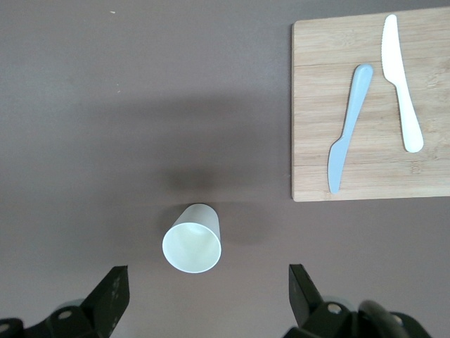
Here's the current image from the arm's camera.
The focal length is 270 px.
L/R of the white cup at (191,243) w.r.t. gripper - left
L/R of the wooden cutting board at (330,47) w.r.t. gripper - right
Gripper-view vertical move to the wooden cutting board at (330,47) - up
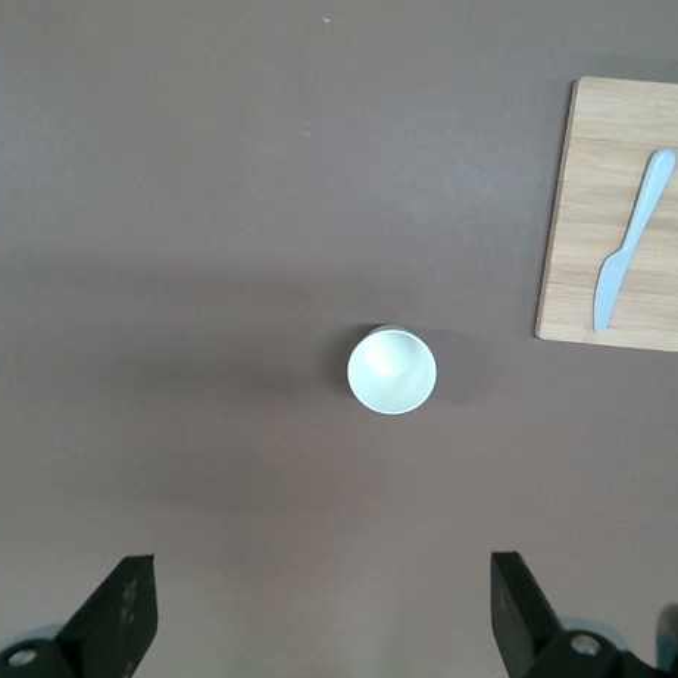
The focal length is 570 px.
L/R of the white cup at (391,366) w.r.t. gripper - right
